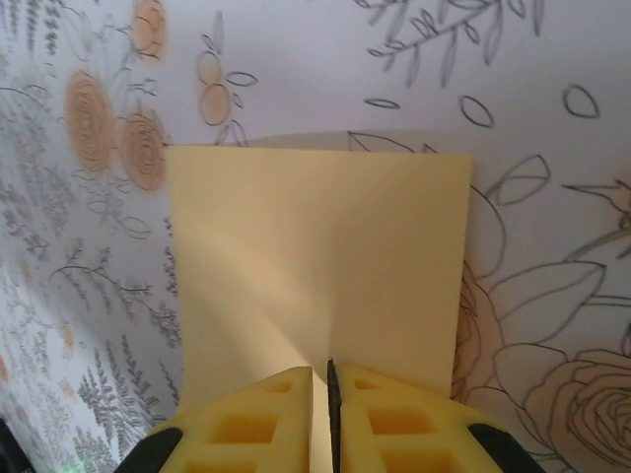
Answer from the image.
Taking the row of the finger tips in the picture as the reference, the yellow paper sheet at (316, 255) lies above it.
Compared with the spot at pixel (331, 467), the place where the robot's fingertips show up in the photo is higher.
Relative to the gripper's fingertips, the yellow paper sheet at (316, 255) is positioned 0 in to the left, 1 in up and 1 in forward.
